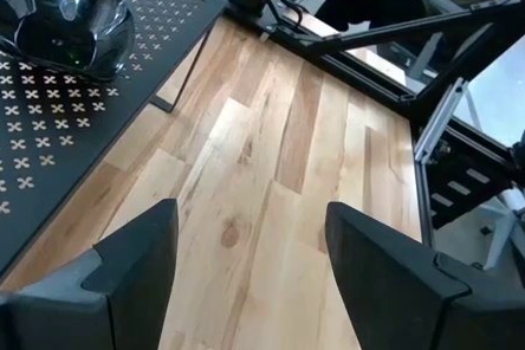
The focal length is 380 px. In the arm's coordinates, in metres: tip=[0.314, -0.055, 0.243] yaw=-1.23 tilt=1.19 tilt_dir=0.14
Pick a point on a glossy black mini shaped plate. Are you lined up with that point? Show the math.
Glossy black mini shaped plate: pixel (54, 20)
Spot straight below the gripper: (163, 327)
Error right in the image: about -0.093 m
Error up in the image: about 0.145 m
Image right, in the arm's axes = (cos(yaw), sin(yaw)) = (cos(-1.23), sin(-1.23)) = (0.334, -0.942)
Image up, in the arm's axes = (-sin(yaw), cos(yaw)) = (0.942, 0.334)
Move = error right * image right + error up * image up = -0.093 * (0.334, -0.942) + 0.145 * (0.942, 0.334) = (0.106, 0.136) m
Target = tip + move = (0.314, -0.055) + (0.106, 0.136) = (0.420, 0.081) m
Length of the move = sqrt(0.106^2 + 0.136^2) = 0.172 m
Lined up (within 0.02 m)? 0.172 >= 0.02, so no
